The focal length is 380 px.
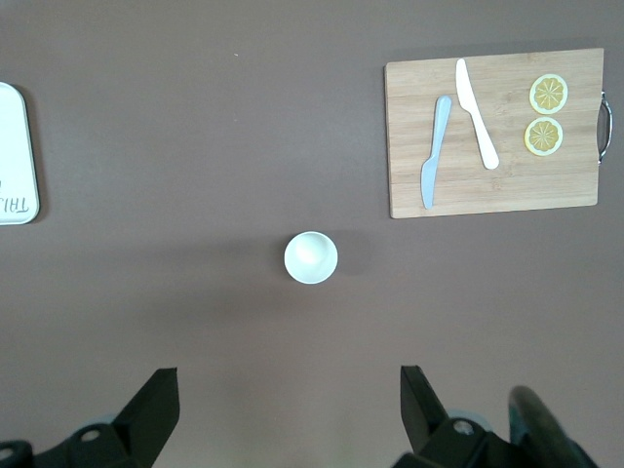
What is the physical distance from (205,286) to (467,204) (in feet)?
1.478

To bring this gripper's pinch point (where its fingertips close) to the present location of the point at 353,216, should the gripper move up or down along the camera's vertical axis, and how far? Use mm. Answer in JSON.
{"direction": "up", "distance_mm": 90}

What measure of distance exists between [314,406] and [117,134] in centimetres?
56.4

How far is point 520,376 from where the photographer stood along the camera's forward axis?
65.6 cm

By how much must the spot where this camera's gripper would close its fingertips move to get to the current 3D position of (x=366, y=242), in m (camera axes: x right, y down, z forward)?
(0.096, -0.049, 0.460)

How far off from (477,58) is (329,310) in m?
0.464

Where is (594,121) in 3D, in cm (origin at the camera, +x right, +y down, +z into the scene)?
(44.0, -18.0, 58.7)

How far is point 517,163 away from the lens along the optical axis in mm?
596

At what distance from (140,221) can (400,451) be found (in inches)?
23.90

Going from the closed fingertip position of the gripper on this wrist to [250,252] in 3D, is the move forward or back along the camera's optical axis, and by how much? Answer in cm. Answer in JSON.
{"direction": "forward", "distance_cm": 46.2}

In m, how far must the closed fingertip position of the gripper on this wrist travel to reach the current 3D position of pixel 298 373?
0.524

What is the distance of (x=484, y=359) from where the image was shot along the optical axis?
652 mm

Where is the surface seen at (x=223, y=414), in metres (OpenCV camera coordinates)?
(-0.160, 0.318, 0.665)

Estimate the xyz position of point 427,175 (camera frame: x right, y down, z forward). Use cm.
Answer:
(17.9, -9.6, 59.6)

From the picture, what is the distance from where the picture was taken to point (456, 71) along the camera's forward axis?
0.577 m

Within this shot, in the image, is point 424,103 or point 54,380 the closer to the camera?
point 424,103

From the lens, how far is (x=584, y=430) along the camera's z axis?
0.670 meters

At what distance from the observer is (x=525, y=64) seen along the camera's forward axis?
1.896ft

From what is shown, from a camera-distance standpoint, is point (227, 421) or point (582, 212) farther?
point (227, 421)

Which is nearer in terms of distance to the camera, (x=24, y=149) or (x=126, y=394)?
(x=24, y=149)

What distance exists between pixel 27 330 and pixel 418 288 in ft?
2.210

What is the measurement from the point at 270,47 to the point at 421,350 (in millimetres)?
556

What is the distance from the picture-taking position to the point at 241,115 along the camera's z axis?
0.595 m

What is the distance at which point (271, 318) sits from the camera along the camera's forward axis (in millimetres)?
642

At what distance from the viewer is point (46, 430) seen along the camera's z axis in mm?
669
